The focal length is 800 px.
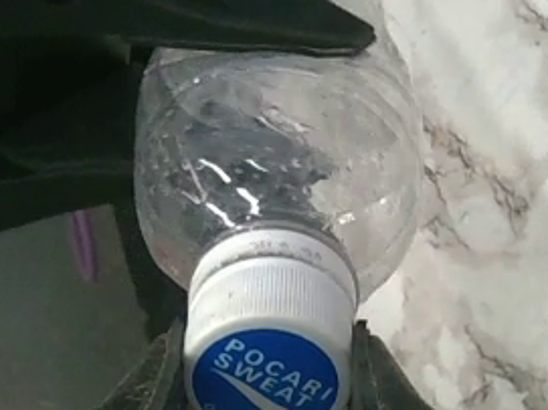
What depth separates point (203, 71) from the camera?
0.190 metres

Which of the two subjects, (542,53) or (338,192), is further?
(542,53)

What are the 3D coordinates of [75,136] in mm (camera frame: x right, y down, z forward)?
(-56, -19, 229)

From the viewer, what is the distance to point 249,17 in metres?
0.203

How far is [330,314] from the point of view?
0.131 m

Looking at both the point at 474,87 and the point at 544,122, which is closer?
the point at 544,122

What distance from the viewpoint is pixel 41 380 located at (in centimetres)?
63.4

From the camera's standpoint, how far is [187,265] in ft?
0.550

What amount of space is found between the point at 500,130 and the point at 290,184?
0.276 m

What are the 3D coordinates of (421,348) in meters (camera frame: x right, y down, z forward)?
(0.078, 0.075, 0.412)

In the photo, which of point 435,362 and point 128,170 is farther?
point 435,362

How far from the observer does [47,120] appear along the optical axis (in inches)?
9.19

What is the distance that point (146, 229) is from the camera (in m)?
0.184

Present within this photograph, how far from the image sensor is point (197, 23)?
196 mm

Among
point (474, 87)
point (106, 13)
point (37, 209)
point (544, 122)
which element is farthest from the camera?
point (474, 87)

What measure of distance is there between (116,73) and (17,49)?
0.142 ft

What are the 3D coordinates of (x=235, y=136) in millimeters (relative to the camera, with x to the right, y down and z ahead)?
(-8, -14, 170)

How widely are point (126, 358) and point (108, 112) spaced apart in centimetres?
35.8

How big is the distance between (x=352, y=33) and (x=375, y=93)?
0.029 m

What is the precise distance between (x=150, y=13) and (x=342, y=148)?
5.9cm

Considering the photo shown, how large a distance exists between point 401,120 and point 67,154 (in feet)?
0.305

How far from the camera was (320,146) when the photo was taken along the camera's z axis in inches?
6.67

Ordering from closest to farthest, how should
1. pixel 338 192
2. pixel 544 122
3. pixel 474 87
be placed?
pixel 338 192, pixel 544 122, pixel 474 87
